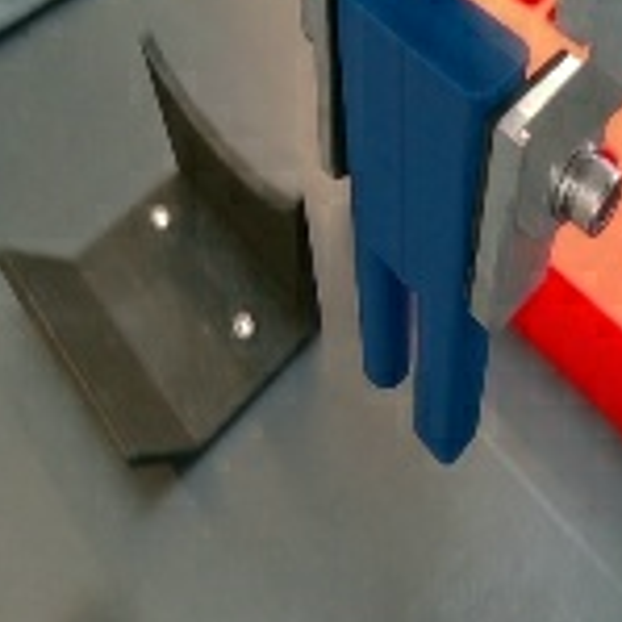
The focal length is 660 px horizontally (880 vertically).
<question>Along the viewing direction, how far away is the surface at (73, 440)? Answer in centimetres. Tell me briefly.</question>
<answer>Around 32.7 centimetres.</answer>
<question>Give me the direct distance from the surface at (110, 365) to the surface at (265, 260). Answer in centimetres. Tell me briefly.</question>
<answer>Straight line: 8.3 centimetres.</answer>
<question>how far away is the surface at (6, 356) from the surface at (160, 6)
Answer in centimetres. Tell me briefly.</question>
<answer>It comes to 21.9 centimetres.</answer>
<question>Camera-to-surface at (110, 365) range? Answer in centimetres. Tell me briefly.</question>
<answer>It's roughly 31.8 centimetres from the lens.</answer>
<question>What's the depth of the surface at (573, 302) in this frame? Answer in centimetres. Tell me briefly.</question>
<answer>The depth is 27.7 centimetres.</answer>
